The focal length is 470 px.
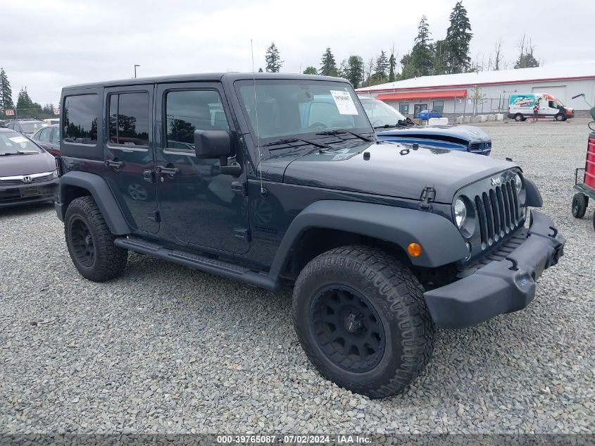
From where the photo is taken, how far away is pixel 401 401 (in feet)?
9.30

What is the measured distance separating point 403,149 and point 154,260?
10.9 ft

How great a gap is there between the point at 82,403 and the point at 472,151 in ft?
18.8

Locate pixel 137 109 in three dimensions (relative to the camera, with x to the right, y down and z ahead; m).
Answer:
(-1.41, -1.00, 4.16)

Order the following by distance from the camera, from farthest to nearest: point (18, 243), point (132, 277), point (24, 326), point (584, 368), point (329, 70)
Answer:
point (329, 70) → point (18, 243) → point (132, 277) → point (24, 326) → point (584, 368)

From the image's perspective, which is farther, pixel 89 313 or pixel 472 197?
pixel 89 313

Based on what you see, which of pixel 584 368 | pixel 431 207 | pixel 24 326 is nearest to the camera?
pixel 431 207

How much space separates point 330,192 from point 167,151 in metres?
1.62

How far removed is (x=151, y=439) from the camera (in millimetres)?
2611

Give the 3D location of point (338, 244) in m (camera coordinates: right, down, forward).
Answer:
(0.28, 0.15, 3.24)

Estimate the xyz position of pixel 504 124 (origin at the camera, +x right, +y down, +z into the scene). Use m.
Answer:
(14.99, -7.14, 34.09)

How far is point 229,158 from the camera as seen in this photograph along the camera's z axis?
3371 mm

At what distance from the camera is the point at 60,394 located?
303cm

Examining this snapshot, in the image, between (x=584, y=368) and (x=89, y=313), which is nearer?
(x=584, y=368)

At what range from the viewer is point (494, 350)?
3.34 meters

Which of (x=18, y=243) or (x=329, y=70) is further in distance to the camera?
(x=329, y=70)

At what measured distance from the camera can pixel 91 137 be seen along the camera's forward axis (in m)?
4.66

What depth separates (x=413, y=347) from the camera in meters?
2.59

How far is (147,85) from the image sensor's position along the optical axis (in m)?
4.05

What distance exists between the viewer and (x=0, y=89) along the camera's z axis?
6378cm

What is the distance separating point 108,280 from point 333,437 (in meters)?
3.23

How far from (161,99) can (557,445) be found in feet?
11.9

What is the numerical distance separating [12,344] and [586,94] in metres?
50.1
